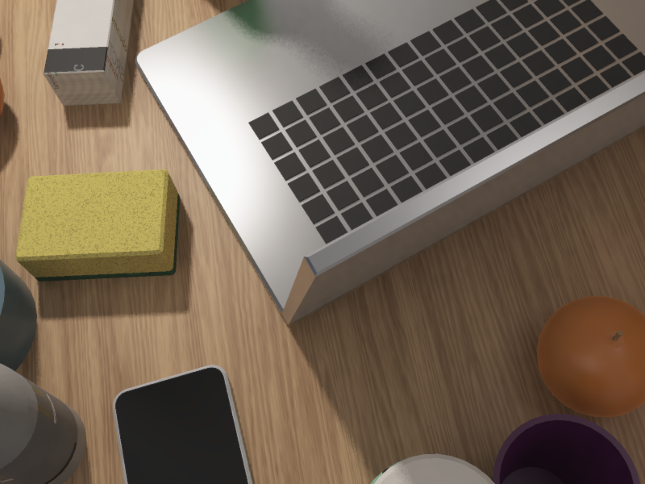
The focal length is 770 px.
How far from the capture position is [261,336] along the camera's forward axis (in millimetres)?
481

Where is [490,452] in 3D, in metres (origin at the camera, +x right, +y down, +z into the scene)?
(0.097, 0.121, 0.443)

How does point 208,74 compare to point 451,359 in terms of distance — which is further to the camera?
point 208,74

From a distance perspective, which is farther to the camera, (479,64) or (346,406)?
(479,64)

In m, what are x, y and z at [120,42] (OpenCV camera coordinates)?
(-0.149, -0.147, 0.566)

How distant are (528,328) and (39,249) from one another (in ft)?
1.003

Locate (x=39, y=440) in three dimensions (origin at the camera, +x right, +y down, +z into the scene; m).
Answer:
(-0.147, 0.103, 0.397)

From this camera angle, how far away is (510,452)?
1.255 feet

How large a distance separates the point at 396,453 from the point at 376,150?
0.651 feet

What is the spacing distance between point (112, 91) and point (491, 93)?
0.268 meters

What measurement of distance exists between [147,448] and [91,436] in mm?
39

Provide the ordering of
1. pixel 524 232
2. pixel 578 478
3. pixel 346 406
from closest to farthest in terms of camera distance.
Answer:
pixel 578 478, pixel 346 406, pixel 524 232

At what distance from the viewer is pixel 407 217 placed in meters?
0.266

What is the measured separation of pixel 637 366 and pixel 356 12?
32.2cm

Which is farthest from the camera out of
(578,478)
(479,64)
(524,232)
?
(479,64)

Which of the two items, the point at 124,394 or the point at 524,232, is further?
the point at 524,232

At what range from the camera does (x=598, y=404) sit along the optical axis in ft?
1.338

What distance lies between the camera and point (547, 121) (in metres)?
0.519

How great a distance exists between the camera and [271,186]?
512mm

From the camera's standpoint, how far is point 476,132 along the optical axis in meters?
0.519

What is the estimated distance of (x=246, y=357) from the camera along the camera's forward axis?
475 millimetres

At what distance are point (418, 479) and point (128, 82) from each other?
391mm

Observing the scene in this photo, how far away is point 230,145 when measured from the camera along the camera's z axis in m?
0.528
